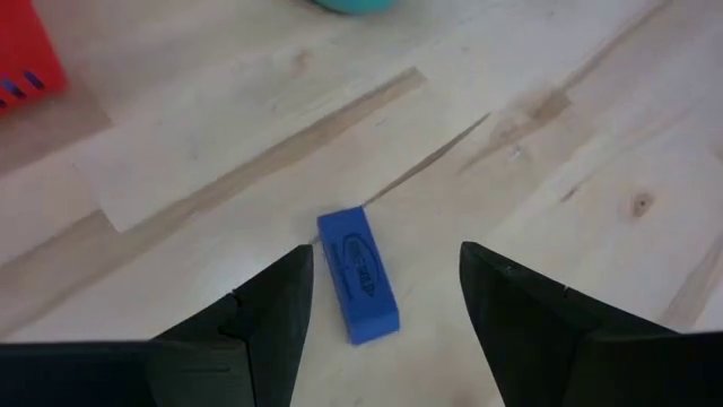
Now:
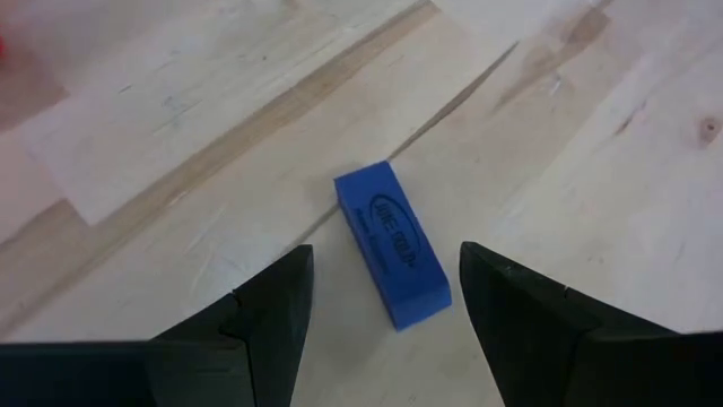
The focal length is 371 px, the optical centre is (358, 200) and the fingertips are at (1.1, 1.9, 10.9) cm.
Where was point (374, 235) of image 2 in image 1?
[344, 267]
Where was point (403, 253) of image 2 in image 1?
[365, 284]
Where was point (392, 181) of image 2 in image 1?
[364, 224]
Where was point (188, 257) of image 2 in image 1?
[191, 268]
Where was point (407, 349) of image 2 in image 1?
[362, 363]
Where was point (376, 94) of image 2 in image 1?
[362, 148]
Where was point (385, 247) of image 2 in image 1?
[352, 277]
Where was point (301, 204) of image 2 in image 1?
[286, 234]
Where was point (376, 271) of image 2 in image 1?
[342, 297]
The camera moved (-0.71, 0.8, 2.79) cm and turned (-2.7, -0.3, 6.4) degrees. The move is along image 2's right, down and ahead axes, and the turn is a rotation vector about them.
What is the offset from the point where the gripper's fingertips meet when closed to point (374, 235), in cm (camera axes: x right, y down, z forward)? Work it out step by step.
Match in image 1: (344, 267)
Lens distortion: small
Without the rotation = (344, 267) rotated by (2.7, 0.3, -6.4) degrees = (353, 250)
Parallax in x = 353 - 374 = -21 px
Pixels from centre = 353 - 358 = -5 px
Depth = (focal length * move right - pixels from centre * move ahead) / parallax = (371 * (-0.71) - (-5) * 2.79) / (-21) = (-263.41 - (-13.95)) / (-21) = -249.46 / (-21) = 11.9 cm
Right of the camera = (x - centre x) * depth / focal length = (374 - 358) * 11.9 / 371 = 0.5 cm
Down from the camera = (y - centre y) * depth / focal length = (235 - 200) * 11.9 / 371 = 1.1 cm
From the fingertips = (right, down, depth) - fingertips = (0.5, 1.1, 11.9) - (1.1, 1.9, 10.9) = (-0.6, -0.8, 1.0) cm
Is that point where the fingertips would close? maybe
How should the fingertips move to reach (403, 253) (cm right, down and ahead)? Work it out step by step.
Match in image 1: (365, 284)
Lens distortion: small
Without the rotation = (365, 284) rotated by (2.7, 0.3, -6.4) degrees = (375, 264)
Parallax in x = 375 - 403 = -28 px
Pixels from centre = 375 - 358 = 17 px
Depth = (focal length * move right - pixels from centre * move ahead) / parallax = (371 * (-0.71) - 17 * 2.79) / (-28) = (-263.41 - 47.43) / (-28) = -310.84 / (-28) = 11.1 cm
Right of the camera = (x - centre x) * depth / focal length = (403 - 358) * 11.1 / 371 = 1.3 cm
Down from the camera = (y - centre y) * depth / focal length = (253 - 200) * 11.1 / 371 = 1.6 cm
From the fingertips = (right, down, depth) - fingertips = (1.3, 1.6, 11.1) - (1.1, 1.9, 10.9) = (0.2, -0.3, 0.2) cm
Is that point where the fingertips would close? yes
